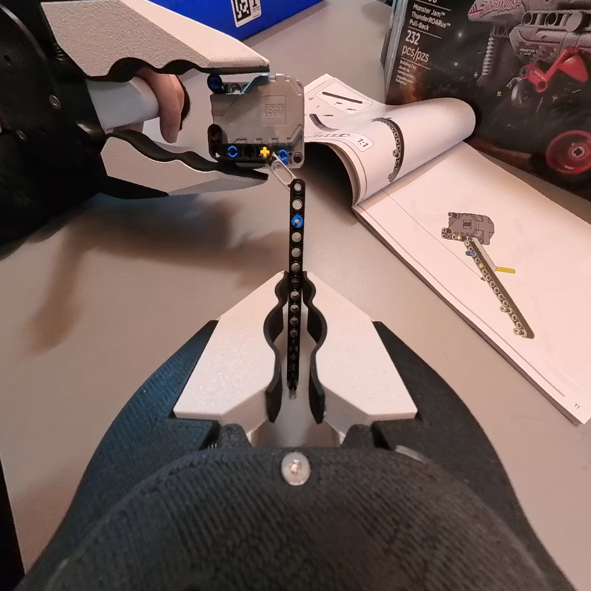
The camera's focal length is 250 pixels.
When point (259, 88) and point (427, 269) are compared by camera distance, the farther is point (427, 269).
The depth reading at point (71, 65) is five inches.
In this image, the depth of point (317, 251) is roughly eight inches.
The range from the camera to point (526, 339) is six inches.
